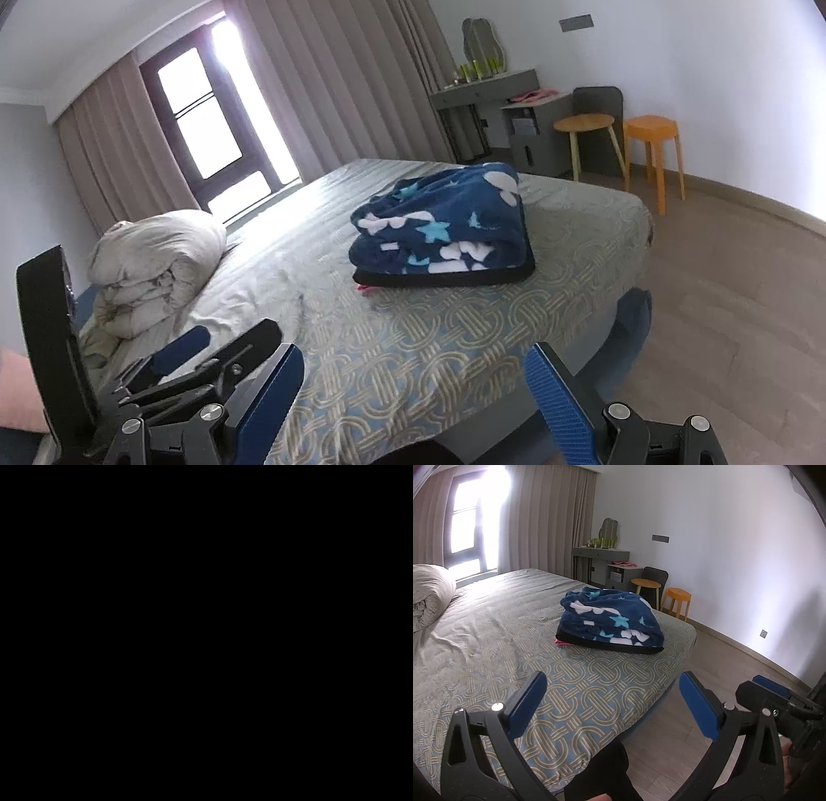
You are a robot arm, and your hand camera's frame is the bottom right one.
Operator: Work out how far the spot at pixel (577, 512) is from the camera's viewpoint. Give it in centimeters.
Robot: Roughly 217.3 centimeters from the viewpoint.
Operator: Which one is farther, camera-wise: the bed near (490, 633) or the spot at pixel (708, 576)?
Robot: The spot at pixel (708, 576) lies farther out.
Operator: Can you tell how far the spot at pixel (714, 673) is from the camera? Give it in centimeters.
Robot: Maybe 114.3 centimeters.
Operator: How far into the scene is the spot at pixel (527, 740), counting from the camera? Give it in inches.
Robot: Approximately 7.7 inches.
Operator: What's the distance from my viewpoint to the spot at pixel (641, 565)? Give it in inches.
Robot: The depth is 86.7 inches.
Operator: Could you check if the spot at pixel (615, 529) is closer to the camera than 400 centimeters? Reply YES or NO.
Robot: YES
